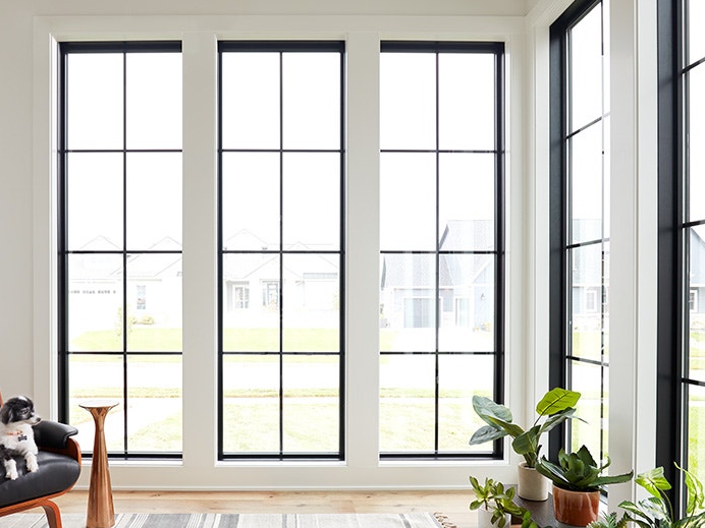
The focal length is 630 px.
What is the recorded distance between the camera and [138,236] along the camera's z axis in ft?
12.3

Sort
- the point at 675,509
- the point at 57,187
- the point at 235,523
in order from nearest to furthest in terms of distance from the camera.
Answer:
the point at 675,509, the point at 235,523, the point at 57,187

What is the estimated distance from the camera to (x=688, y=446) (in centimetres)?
254

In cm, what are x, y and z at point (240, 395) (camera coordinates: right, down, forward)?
(-68, 80, 377)

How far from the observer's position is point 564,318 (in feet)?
11.7

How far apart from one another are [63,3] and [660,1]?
10.3 feet

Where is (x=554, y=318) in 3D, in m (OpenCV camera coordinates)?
(1.13, 0.31, 3.65)

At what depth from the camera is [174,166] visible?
149 inches

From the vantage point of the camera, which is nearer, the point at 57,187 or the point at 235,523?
the point at 235,523

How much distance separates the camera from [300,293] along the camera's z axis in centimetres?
383

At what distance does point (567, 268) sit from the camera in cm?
356

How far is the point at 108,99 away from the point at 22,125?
20.6 inches

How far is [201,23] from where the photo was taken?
3682mm

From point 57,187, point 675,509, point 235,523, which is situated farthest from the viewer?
point 57,187

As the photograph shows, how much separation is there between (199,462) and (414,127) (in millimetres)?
2392

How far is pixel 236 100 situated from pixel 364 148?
837 millimetres

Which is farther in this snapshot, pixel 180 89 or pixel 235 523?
pixel 180 89

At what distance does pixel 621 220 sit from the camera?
2.77 metres

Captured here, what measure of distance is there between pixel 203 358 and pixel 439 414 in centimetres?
148

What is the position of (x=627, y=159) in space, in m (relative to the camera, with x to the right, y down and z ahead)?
(1.13, -0.43, 2.73)

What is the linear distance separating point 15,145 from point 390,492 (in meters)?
3.01

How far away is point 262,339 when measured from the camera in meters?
3.79
